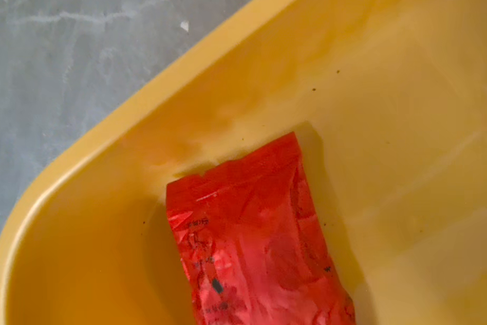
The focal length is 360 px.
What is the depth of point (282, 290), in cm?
12.3
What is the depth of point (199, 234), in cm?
12.9
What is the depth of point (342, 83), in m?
0.144
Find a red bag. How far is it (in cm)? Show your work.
Position in the image: (270, 302)
Endpoints: (193, 308), (332, 261)
Size in the image = sqrt((332 - 193)^2 + (308 - 261)^2) = 147 px
Actual size: about 5.3 cm
Depth = focal length * actual size / size in the image = 360 * 5.3 / 147 = 13.0 cm
